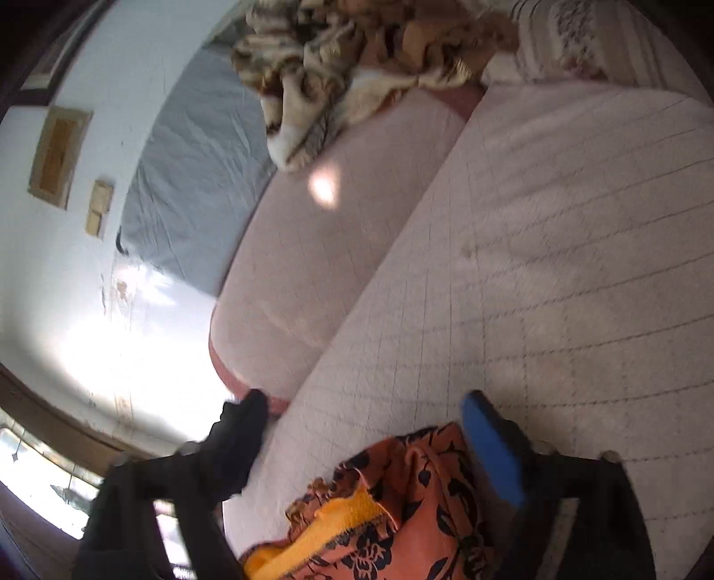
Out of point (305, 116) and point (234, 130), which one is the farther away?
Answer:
Point (234, 130).
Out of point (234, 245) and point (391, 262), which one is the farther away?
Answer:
Point (234, 245).
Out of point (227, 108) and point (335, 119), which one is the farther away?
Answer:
Point (227, 108).
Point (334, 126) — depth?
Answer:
10.3in.
